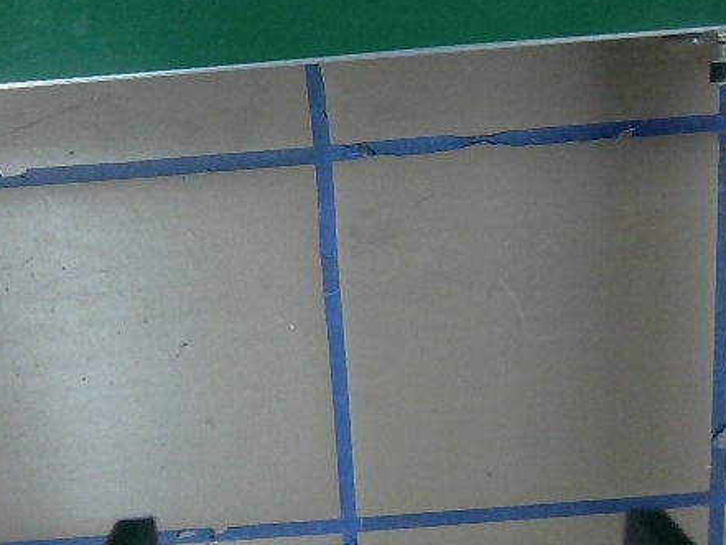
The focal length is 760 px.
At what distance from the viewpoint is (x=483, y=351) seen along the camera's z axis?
480mm

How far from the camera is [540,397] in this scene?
19.24 inches

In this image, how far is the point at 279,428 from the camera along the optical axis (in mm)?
485

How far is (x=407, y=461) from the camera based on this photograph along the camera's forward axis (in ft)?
1.621

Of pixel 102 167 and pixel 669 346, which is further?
pixel 669 346

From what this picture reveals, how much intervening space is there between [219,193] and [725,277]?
0.313m

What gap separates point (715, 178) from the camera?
1.518ft

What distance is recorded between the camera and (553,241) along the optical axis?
0.466 metres

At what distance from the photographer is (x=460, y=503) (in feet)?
1.648

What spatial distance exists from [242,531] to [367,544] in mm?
83

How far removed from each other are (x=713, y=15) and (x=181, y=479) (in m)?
0.403

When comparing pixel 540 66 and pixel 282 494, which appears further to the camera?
pixel 282 494

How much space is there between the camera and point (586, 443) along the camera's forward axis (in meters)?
0.497

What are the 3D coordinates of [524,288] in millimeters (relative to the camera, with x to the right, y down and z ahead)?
(99, 10, 472)

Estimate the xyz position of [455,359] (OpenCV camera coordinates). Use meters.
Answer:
(0.057, 0.054, 0.480)

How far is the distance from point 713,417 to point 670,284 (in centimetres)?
9.4

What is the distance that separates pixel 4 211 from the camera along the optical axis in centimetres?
44.6

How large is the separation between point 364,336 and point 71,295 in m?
0.181

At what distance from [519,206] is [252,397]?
203 mm

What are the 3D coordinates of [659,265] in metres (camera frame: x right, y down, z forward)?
(0.181, -0.004, 0.473)
